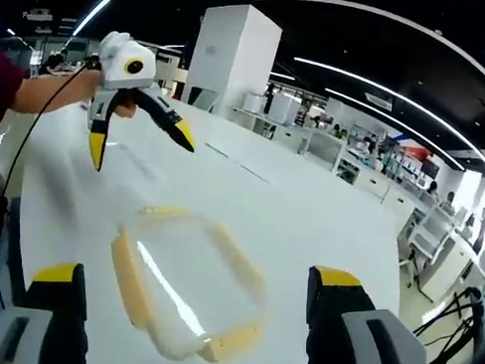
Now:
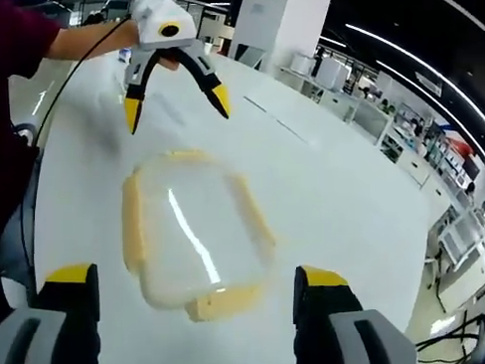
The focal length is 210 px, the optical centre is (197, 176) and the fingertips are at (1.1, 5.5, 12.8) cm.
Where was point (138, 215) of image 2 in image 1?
[134, 273]
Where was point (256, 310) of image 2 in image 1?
[262, 344]
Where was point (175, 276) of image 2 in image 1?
[183, 325]
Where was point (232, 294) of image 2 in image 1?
[239, 334]
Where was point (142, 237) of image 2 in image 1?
[143, 293]
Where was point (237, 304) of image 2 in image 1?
[244, 343]
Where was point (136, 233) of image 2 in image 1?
[136, 289]
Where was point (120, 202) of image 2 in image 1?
[111, 260]
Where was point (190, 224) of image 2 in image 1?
[184, 278]
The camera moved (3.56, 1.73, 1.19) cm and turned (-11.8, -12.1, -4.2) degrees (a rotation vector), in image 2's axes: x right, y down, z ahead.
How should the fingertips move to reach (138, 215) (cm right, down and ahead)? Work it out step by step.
In image 1: (134, 273)
Lens distortion: too large to triangulate
Depth by eye ≈ 21.6 cm
Right of the camera ≈ -6.3 cm
Down from the camera ≈ 4.1 cm
Offset = (right, down, depth) - fingertips = (-6.3, 4.1, 21.6) - (1.1, 5.5, 12.8) = (-7.4, -1.4, 8.8) cm
Would closing now pinch that exact spot? no
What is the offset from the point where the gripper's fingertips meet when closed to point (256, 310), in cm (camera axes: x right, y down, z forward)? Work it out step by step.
In image 1: (262, 344)
Lens distortion: too large to triangulate
Depth by eye ≈ 16.7 cm
Right of the camera ≈ 5.7 cm
Down from the camera ≈ 13.0 cm
Offset = (right, down, depth) - fingertips = (5.7, 13.0, 16.7) - (1.1, 5.5, 12.8) = (4.6, 7.5, 3.9) cm
Would closing now pinch that exact spot? no
